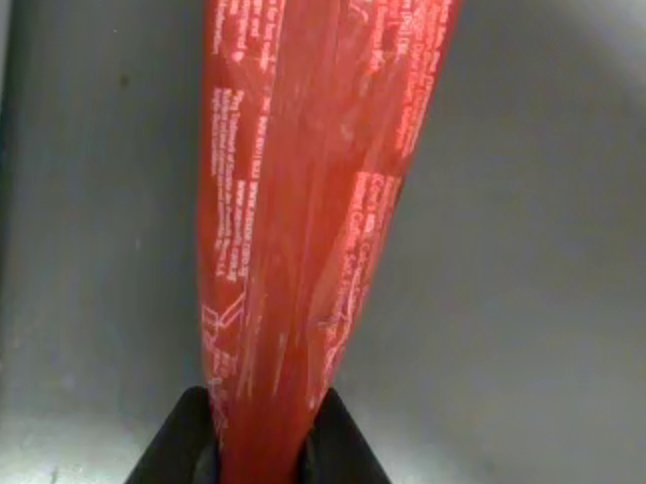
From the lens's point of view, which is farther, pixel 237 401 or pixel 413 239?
pixel 413 239

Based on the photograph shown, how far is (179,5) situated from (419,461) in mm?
79

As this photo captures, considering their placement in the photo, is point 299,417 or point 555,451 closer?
point 299,417

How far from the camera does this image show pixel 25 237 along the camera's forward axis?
0.090m

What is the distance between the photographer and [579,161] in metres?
0.101

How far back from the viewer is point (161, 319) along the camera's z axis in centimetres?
9.6

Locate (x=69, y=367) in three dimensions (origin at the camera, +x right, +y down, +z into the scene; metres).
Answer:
(-0.039, 0.019, 0.096)

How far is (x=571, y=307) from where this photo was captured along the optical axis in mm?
106

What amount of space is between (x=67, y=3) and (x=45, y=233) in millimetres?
33

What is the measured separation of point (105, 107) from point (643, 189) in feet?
0.265

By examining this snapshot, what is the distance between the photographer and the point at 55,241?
91mm

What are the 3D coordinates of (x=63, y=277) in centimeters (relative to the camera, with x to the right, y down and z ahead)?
(-3.8, 0.5, 9.2)

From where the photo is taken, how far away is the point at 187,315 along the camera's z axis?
0.097 metres

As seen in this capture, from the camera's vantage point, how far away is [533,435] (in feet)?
0.360

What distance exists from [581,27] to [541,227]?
0.030 meters

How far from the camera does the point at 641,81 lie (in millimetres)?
100

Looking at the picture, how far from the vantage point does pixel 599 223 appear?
104 mm

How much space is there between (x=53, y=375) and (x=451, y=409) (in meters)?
0.062

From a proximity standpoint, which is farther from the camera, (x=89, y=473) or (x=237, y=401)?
(x=89, y=473)

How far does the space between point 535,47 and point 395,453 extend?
0.065 m

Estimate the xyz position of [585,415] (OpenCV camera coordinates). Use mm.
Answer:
(41, 27, 110)
